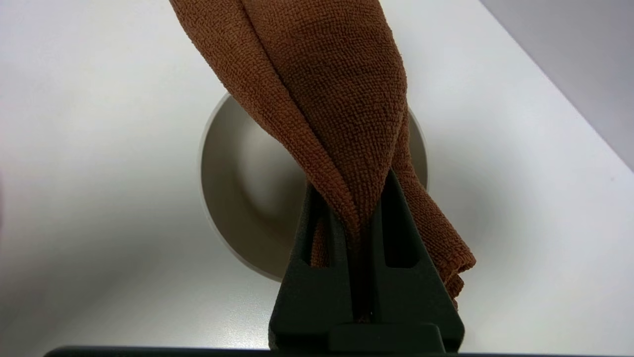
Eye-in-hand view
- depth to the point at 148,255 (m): 0.203
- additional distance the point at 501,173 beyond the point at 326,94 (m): 0.143
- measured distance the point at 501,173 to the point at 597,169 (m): 0.090
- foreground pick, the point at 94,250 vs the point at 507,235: point at 94,250
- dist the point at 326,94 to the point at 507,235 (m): 0.210
